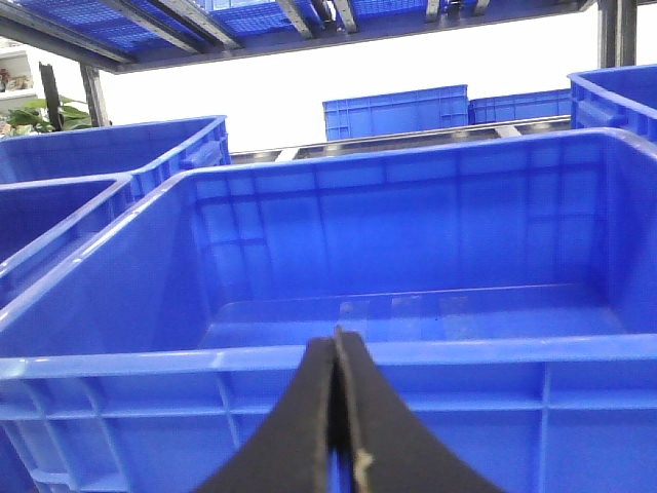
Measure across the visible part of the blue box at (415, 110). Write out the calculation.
True span ≈ 41.6 cm
Edges: (326, 121), (467, 104)
Span in pixels = √((467 − 326)² + (121 − 104)²) = 142 px
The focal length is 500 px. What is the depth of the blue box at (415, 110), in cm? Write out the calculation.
Distance from the camera = focal length × true span / span in pixels = 500 × 41.6 / 142 = 146.5 cm
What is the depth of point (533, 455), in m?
0.23
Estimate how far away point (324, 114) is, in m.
1.52
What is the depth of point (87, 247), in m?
0.37
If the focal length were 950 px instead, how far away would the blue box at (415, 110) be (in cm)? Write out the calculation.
Distance from the camera = focal length × true span / span in pixels = 950 × 41.6 / 142 = 278.3 cm
